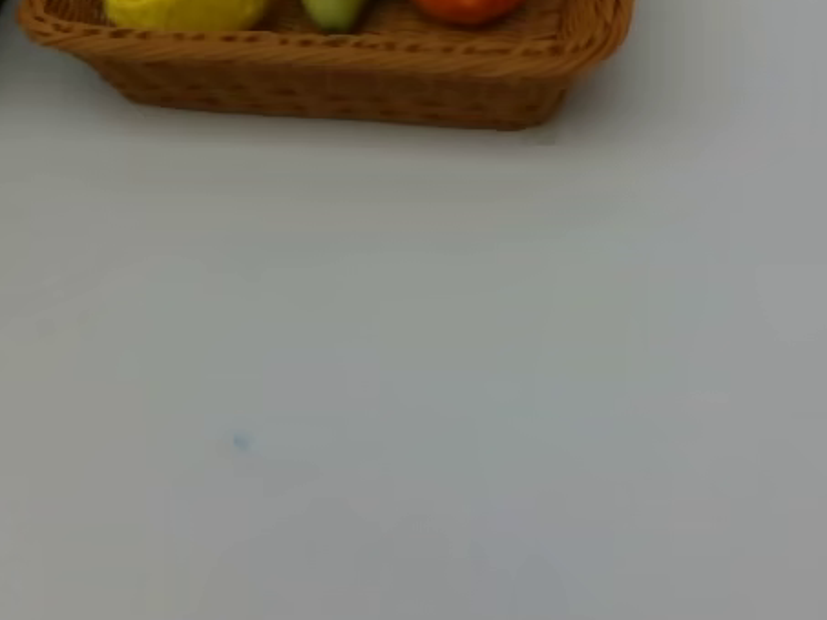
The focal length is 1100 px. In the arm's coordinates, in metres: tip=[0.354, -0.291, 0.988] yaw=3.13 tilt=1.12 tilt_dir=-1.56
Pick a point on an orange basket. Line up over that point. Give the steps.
Orange basket: at (344, 90)
Going straight down, the gripper lands: below the picture
Offset right in the picture: about -0.031 m
Offset up in the picture: about 0.364 m
Picture right, in the arm's axes = (cos(yaw), sin(yaw)) = (cos(3.13), sin(3.13)) = (-1.000, 0.012)
Picture up, in the arm's axes = (-sin(yaw), cos(yaw)) = (-0.012, -1.000)
Move = offset right * picture right + offset up * picture up = -0.031 * (-1.000, 0.012) + 0.364 * (-0.012, -1.000) = (0.027, -0.364) m
Target = tip + move = (0.354, -0.291) + (0.027, -0.364) = (0.381, -0.655) m
Length of the move = sqrt(0.027^2 + (-0.364)^2) = 0.365 m
Already lined up (within 0.02 m)? 0.365 >= 0.02, so no
